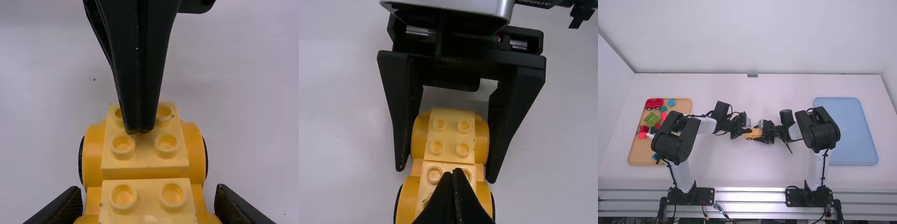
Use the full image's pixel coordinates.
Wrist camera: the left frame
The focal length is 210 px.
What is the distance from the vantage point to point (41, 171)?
4.67 inches

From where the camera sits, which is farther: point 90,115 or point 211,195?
point 90,115

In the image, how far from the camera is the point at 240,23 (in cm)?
25.9

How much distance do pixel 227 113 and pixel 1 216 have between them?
15.0 centimetres

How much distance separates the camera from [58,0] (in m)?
0.298

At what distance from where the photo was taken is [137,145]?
82 millimetres

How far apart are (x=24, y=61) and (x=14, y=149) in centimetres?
10.2

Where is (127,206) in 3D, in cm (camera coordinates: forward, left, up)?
(6.7, 0.7, -3.1)

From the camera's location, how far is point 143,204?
0.070 m

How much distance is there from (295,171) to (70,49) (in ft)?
0.688

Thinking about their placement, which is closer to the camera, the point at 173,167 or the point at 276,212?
the point at 173,167

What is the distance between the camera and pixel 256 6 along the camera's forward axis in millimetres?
298

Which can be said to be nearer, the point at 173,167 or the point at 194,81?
the point at 173,167

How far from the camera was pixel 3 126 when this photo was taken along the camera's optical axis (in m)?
0.141

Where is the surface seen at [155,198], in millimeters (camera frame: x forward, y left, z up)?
(72, -2, -30)

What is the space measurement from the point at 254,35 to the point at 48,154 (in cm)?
23.9

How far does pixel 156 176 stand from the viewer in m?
0.078
